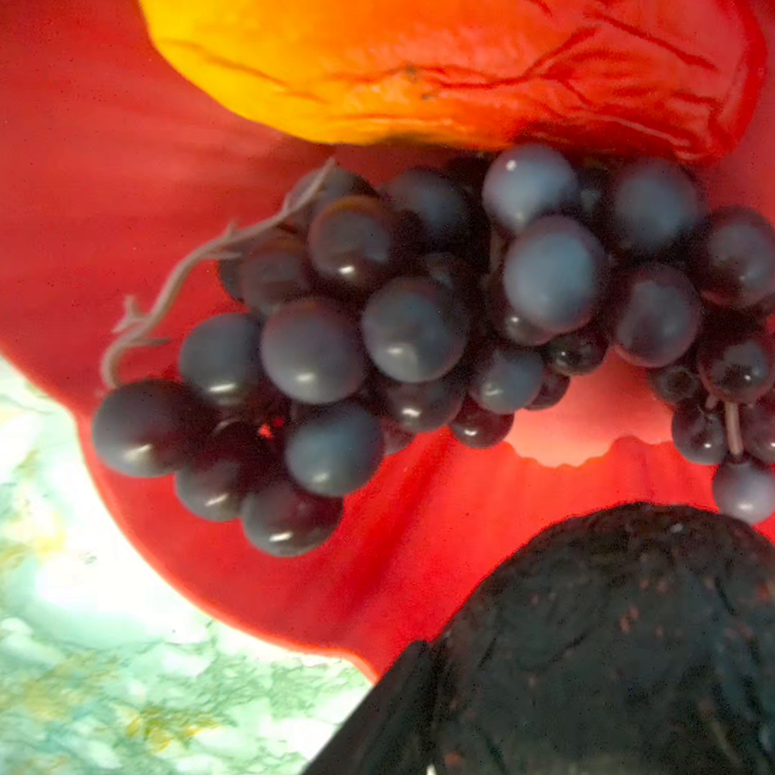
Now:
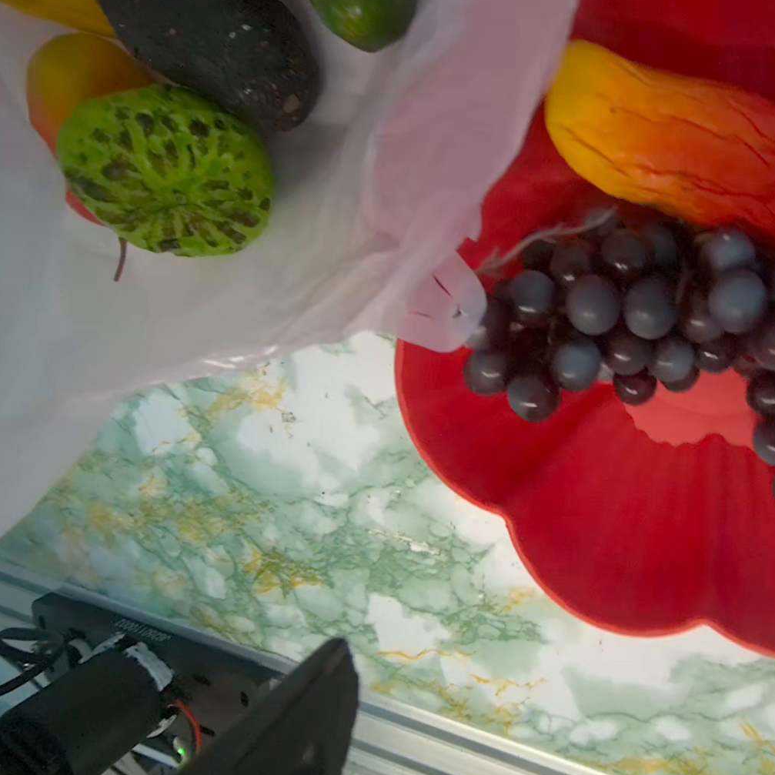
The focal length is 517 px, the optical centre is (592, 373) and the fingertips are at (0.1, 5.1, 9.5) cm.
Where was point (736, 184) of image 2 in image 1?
[505, 61]
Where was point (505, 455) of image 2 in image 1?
[337, 564]
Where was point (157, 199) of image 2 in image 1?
out of view
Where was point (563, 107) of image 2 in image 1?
[164, 4]
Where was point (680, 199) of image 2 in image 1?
[426, 117]
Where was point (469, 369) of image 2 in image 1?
[183, 499]
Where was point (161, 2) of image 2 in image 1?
out of view
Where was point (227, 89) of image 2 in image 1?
out of view
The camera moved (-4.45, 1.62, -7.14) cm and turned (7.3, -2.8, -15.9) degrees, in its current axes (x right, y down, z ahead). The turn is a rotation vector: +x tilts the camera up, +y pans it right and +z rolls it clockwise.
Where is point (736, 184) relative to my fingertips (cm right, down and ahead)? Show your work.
Match in image 1: (505, 61)
Lens distortion: small
Without the rotation = (505, 61) rotated by (-7.3, 2.8, 15.9) degrees = (609, 138)
Parallax in x = 609 - 736 = -127 px
Pixels from centre = 609 - 592 = 17 px
Depth = (focal length * move right - pixels from centre * move ahead) / parallax = (517 * (-4.45) - 17 * (-7.14)) / (-127) = (-2300.65 - (-121.38)) / (-127) = -2179.27 / (-127) = 17.2 cm
Right of the camera ~ 4.7 cm
Down from the camera ~ -5.9 cm
Offset = (right, down, depth) - fingertips = (4.7, -5.9, 17.2) - (0.1, 5.1, 9.5) = (4.6, -11.0, 7.7) cm
Between the fingers? no
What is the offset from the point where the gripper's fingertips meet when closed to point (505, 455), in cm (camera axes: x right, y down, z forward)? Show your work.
Match in image 1: (337, 564)
Lens distortion: small
Without the rotation = (337, 564) rotated by (-7.3, 2.8, 15.9) degrees = (304, 558)
Parallax in x = 304 - 505 = -201 px
Pixels from centre = 304 - 592 = -288 px
Depth = (focal length * move right - pixels from centre * move ahead) / parallax = (517 * (-4.45) - (-288) * (-7.14)) / (-201) = (-2300.65 - 2056.32) / (-201) = -4356.97 / (-201) = 21.7 cm
Right of the camera ~ -3.7 cm
Down from the camera ~ 3.2 cm
Offset = (right, down, depth) - fingertips = (-3.7, 3.2, 21.7) - (0.1, 5.1, 9.5) = (-3.8, -1.9, 12.2) cm
Between the fingers? no
